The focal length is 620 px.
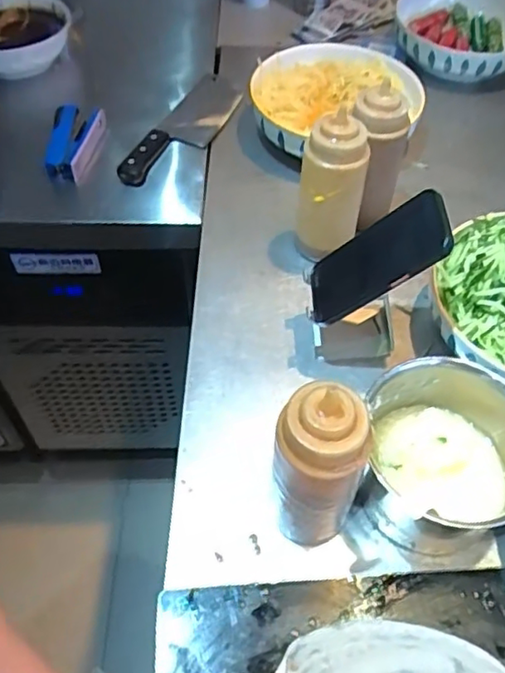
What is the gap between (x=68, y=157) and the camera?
77.3 cm

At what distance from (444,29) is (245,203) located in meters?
0.508

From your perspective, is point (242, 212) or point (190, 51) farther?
point (190, 51)

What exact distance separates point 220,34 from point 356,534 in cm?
85.8

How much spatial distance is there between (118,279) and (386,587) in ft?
1.721

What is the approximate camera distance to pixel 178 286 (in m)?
0.838

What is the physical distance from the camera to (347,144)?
594 mm

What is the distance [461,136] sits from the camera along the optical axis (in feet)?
2.853

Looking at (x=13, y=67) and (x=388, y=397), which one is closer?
(x=388, y=397)

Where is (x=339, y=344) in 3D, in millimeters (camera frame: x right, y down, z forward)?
(90, 8, 639)

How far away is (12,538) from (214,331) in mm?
903

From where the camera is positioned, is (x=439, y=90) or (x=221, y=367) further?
(x=439, y=90)

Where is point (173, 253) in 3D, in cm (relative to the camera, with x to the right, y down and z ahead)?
(-9.8, -10.5, 77.7)

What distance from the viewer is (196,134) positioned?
84.2cm

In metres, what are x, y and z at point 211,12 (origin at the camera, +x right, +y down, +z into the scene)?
(-0.073, -0.573, 1.072)

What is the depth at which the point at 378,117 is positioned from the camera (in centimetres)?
62.7

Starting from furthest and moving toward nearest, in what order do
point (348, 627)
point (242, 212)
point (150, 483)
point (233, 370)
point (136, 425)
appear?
1. point (150, 483)
2. point (136, 425)
3. point (242, 212)
4. point (233, 370)
5. point (348, 627)

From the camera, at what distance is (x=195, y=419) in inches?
23.41

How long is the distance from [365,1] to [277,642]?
40.51 inches

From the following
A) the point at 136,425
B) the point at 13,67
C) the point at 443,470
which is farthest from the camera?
the point at 136,425

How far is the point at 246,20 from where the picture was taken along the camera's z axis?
3.509 ft

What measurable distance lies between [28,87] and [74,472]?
83.2cm

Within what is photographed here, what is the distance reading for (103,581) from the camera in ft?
4.133
